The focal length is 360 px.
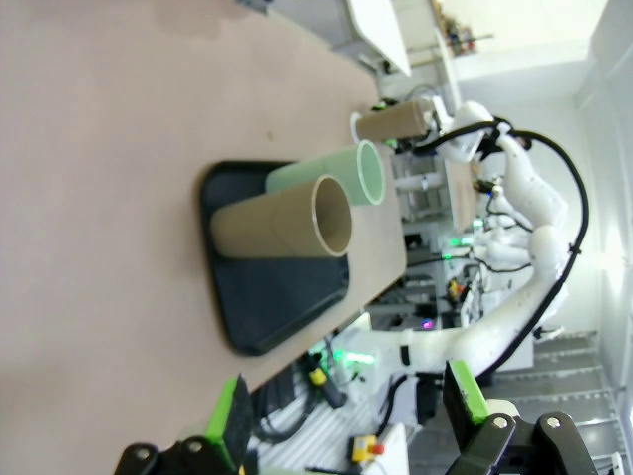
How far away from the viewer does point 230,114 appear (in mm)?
486

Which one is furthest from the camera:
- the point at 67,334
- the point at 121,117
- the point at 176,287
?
the point at 176,287

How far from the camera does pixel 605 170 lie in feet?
10.981

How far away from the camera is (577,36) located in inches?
107.48

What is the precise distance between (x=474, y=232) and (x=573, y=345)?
313.2 cm

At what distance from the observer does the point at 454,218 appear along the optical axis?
6.785 ft

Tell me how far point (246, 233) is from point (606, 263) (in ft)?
16.221

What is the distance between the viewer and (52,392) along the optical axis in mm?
240

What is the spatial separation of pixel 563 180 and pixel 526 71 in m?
1.494

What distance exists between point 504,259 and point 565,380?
2952 mm

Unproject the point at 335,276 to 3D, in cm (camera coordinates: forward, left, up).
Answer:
(68.4, -3.6, -7.4)

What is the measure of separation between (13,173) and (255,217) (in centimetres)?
25.4

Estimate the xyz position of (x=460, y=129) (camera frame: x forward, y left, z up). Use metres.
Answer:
(0.832, -0.356, 0.270)

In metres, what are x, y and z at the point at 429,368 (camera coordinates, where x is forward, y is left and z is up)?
(0.874, -0.292, -0.339)

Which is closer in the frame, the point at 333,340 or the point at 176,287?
the point at 176,287

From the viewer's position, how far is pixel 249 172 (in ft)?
1.663

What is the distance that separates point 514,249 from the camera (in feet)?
6.945

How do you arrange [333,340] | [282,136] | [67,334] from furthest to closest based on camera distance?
[333,340] > [282,136] > [67,334]

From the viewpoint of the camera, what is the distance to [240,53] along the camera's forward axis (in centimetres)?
51.3

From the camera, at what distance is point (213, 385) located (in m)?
0.408

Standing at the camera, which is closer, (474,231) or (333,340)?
(333,340)

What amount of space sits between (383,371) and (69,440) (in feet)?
2.688

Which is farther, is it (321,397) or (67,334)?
(321,397)
